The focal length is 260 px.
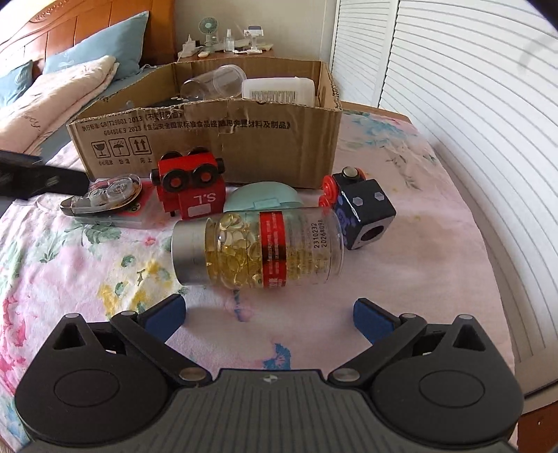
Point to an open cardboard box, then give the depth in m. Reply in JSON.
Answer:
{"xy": [244, 139], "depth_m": 0.184}

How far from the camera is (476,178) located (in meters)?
0.321

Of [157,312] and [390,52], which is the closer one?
[157,312]

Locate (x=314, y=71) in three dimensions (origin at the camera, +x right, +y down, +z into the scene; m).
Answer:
(0.067, -0.256, 0.332)

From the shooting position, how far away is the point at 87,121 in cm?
17.3

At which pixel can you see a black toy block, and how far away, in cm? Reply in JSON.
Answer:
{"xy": [363, 209], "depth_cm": 14.4}

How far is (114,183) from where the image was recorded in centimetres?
19.5

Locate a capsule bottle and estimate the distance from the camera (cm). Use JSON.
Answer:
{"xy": [258, 247], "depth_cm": 13.0}

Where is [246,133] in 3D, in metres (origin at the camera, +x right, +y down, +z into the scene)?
(-0.018, -0.078, 0.180)

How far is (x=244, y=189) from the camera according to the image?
191 mm

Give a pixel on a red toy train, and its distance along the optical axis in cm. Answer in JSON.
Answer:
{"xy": [190, 188], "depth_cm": 17.4}

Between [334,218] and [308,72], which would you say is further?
[308,72]

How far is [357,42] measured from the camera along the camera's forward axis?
30.69 inches

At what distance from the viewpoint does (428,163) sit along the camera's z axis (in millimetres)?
263

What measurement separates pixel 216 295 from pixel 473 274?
19.6 cm

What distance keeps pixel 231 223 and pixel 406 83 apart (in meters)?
0.626

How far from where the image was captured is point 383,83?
1.980 feet

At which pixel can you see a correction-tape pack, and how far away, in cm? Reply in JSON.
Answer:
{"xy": [105, 199], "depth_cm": 18.6}

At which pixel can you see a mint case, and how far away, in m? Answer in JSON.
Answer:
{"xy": [262, 200], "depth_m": 0.181}

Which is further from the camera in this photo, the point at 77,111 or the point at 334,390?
the point at 77,111

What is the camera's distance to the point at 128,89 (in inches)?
10.02

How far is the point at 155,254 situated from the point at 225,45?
1290 millimetres

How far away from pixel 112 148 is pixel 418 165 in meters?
0.322
